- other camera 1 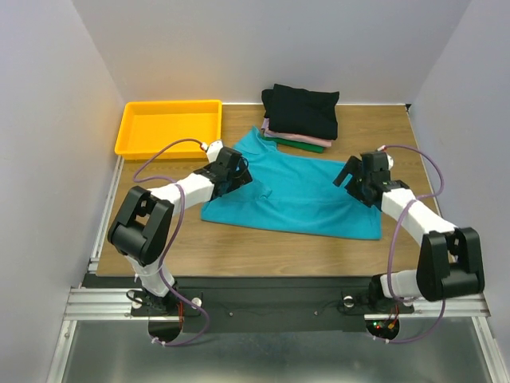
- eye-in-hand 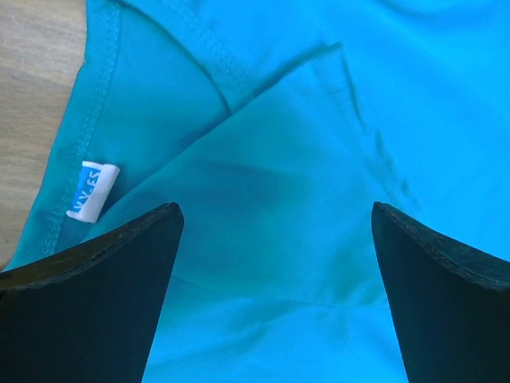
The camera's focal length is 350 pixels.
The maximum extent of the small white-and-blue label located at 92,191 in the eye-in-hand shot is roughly 1.0 inches.
